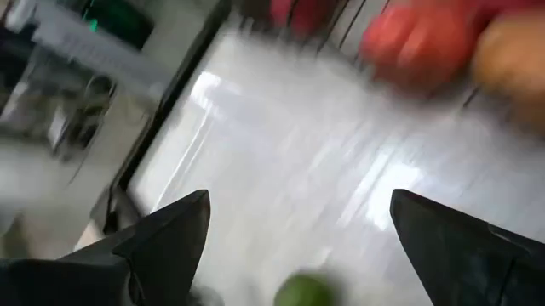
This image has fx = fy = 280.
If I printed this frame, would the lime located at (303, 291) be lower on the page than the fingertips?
yes
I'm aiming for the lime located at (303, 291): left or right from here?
right
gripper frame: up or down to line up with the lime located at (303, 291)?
down
